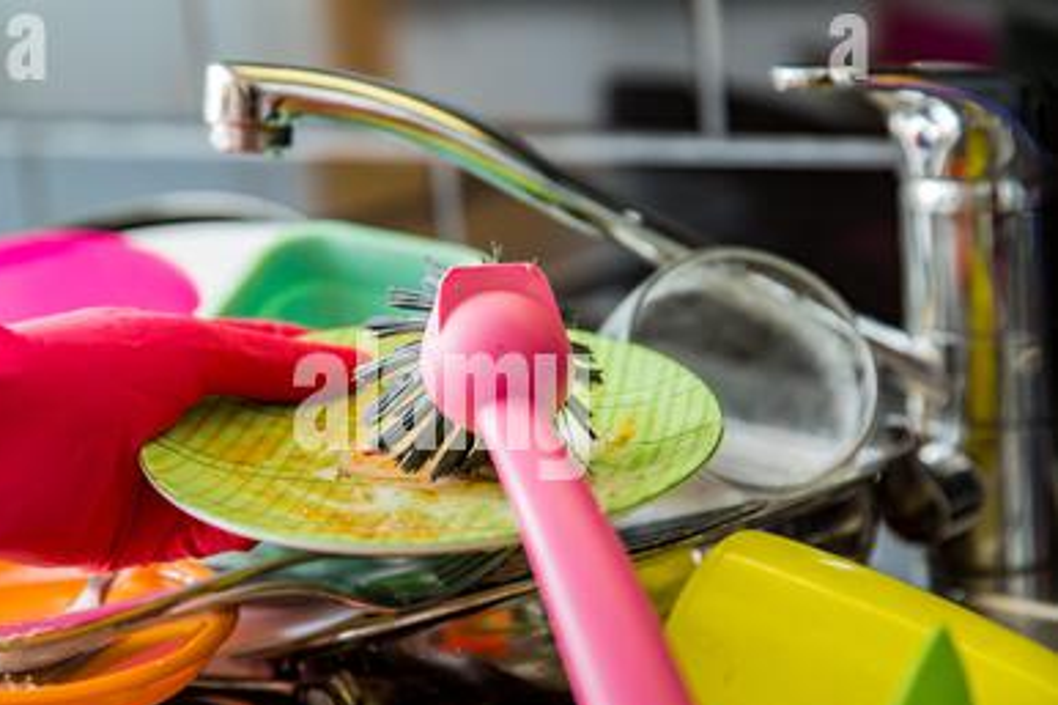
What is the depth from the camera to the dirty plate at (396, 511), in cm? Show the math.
Edges: (177, 507), (720, 405)
True span parallel to the image plane ~ 18.2 cm
Span in the image = sqrt((720 - 177)**2 + (507 - 405)**2) = 552 px
Focal length ~ 2720 px
Depth = focal length * true span / span in the image = 2720 * 18.2 / 552 = 89.7 cm
